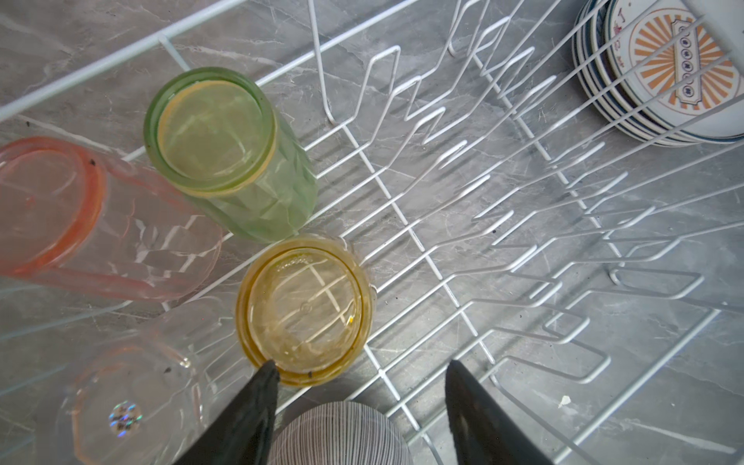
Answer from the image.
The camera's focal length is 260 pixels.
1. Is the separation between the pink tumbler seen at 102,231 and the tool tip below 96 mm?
no
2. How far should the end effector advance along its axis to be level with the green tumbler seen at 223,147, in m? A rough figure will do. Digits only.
0.07
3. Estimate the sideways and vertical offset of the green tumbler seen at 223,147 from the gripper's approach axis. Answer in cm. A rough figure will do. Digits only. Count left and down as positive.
+7, -6
